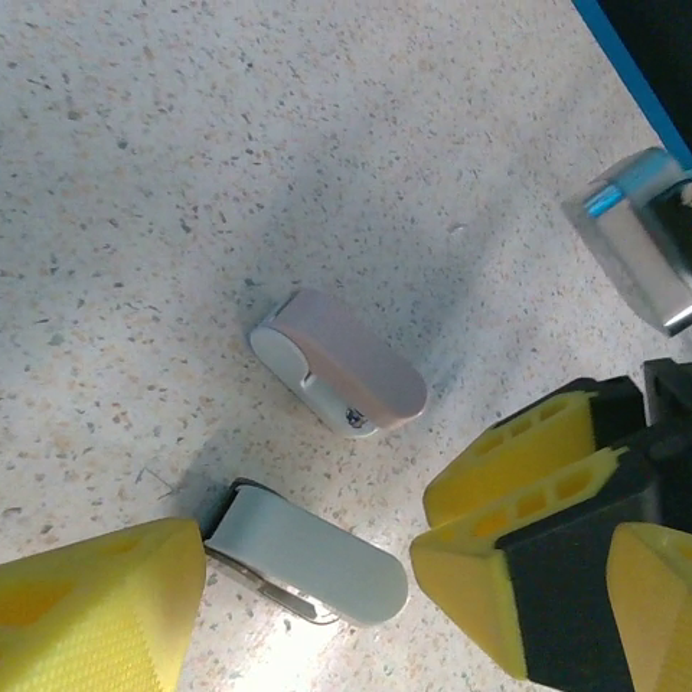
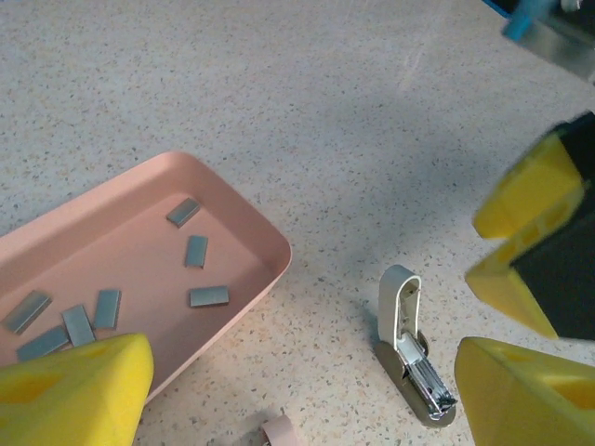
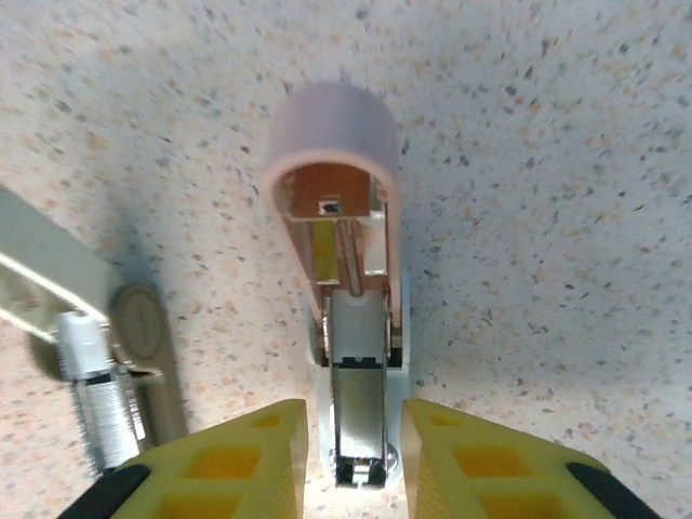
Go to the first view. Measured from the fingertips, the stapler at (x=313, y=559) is 9 cm away.
